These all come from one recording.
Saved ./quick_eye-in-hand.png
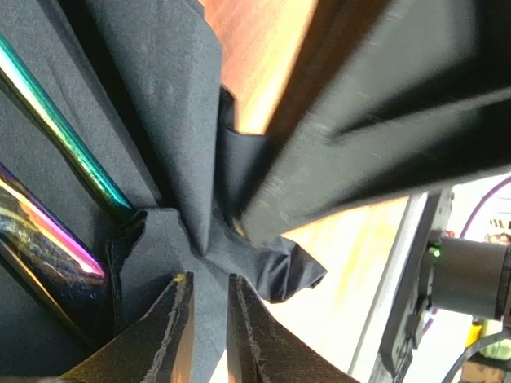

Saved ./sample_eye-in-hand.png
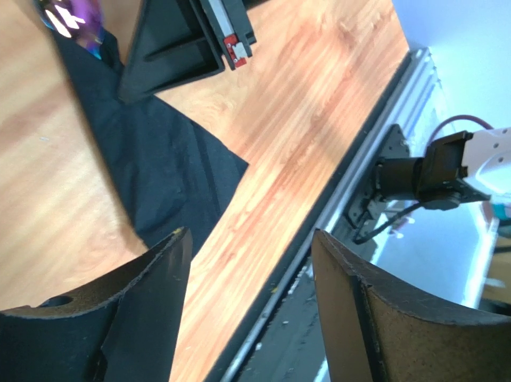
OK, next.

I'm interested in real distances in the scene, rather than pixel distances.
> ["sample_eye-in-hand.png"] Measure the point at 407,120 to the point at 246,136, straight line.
roughly 14.6 in
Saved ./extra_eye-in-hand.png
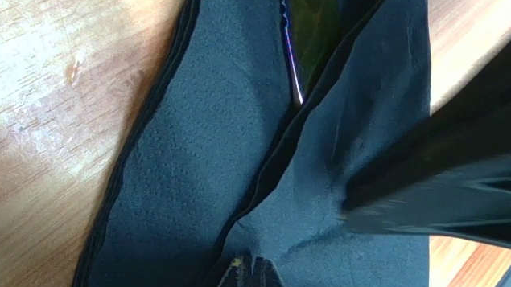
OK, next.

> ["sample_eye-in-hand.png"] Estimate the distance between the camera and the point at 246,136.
The point at 246,136 sits about 14.3 in away.
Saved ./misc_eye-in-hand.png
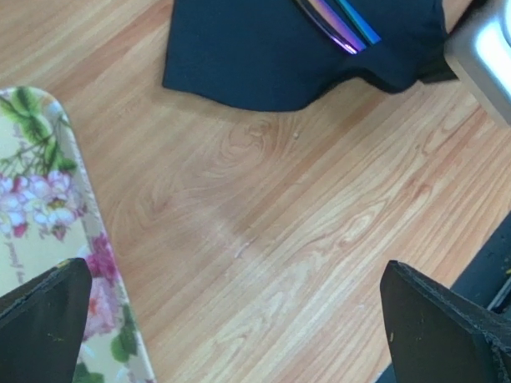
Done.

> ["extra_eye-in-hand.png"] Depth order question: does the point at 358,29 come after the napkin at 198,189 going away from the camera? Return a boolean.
true
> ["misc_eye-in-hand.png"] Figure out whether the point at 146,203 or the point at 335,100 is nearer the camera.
That's the point at 146,203.
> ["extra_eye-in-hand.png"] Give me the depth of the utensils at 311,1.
I'd estimate 5.5 in.
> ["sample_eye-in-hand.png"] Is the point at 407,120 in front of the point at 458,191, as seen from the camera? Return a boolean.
false
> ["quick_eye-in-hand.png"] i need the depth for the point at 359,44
Estimated at 5.1 in.
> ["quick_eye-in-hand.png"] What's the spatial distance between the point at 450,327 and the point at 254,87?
Approximately 15.5 in.
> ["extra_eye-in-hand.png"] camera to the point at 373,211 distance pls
Looks like 5.3 in.
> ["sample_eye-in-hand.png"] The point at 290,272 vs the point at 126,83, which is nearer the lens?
The point at 126,83 is in front.
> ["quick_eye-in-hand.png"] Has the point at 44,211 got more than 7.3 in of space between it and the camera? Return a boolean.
false
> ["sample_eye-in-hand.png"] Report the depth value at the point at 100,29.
It's roughly 10.1 in from the lens.
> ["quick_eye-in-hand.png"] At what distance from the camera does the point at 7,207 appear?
Roughly 3.8 in.
